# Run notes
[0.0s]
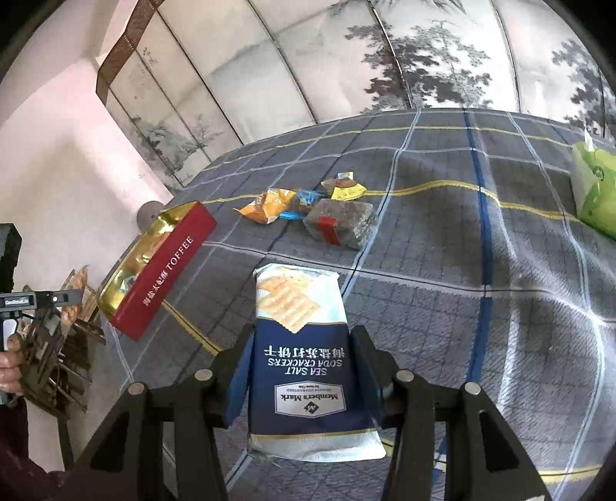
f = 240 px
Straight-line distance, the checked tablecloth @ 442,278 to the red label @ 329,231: 102 mm.
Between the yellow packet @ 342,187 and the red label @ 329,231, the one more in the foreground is the red label.
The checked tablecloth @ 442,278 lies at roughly 146 mm from the camera.
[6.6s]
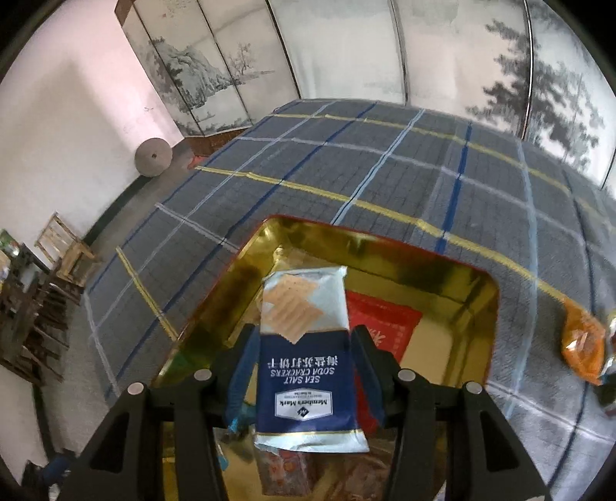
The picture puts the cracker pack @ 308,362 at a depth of 122 mm.
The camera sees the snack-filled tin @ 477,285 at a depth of 119 mm.
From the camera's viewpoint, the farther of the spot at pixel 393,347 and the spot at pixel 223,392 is the spot at pixel 393,347.
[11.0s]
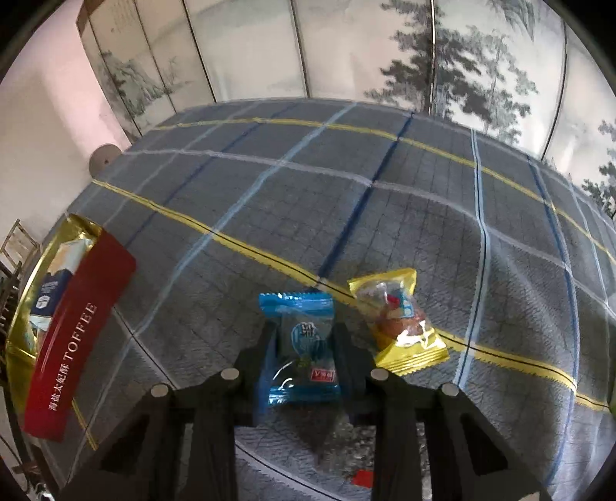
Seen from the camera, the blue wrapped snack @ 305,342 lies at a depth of 115 mm.
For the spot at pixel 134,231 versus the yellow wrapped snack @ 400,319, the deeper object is the spot at pixel 134,231.
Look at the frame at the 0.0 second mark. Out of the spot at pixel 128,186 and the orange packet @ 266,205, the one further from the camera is the spot at pixel 128,186.
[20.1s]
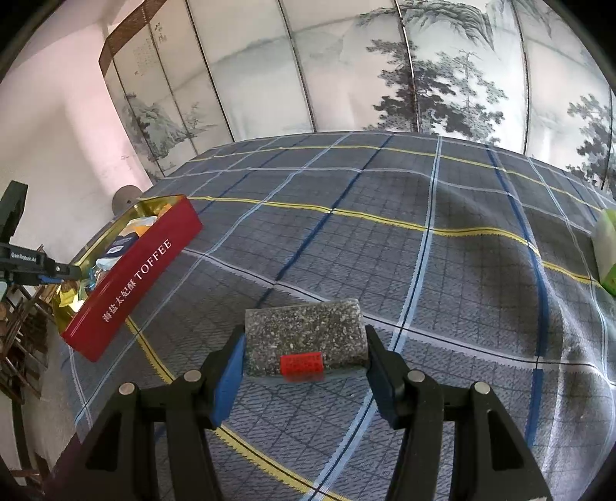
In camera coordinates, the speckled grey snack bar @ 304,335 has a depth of 100 mm.
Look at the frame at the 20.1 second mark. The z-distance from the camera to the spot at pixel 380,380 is 77 mm.
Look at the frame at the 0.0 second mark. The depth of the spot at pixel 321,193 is 286 mm.
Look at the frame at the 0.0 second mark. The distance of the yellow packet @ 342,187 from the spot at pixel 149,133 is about 2084 mm.
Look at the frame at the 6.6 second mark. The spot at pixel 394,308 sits 154 mm from the camera.
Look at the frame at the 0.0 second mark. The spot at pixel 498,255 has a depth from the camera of 119 mm.
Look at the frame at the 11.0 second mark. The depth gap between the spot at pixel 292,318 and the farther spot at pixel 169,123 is 345 mm.
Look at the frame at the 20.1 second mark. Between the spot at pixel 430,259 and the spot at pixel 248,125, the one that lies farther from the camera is the spot at pixel 248,125.
